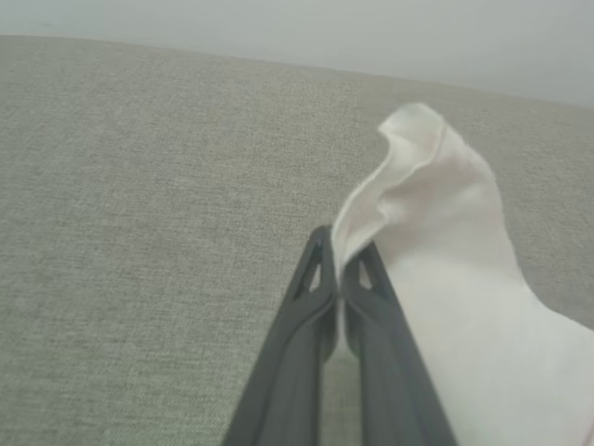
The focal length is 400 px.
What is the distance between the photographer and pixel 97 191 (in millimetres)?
224

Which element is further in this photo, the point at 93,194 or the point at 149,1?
the point at 149,1

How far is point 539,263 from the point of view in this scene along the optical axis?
200 millimetres

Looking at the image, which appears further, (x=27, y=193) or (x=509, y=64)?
(x=509, y=64)

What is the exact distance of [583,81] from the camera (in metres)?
0.508

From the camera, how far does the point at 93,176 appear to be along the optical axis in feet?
0.764

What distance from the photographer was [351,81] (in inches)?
13.70

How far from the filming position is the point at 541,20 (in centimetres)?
46.2

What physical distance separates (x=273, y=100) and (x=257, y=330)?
0.648 feet

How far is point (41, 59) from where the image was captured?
0.345 meters

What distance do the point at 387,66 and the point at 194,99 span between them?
325mm

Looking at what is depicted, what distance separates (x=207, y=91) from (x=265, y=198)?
13.4 centimetres

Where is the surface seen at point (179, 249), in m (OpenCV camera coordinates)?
(-0.054, 0.012, 0.198)

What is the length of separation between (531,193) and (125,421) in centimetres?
24.3

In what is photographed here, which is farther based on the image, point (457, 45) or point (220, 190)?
point (457, 45)

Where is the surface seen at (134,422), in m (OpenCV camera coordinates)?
(-0.055, 0.068, 0.148)

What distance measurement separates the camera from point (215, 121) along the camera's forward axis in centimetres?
28.1
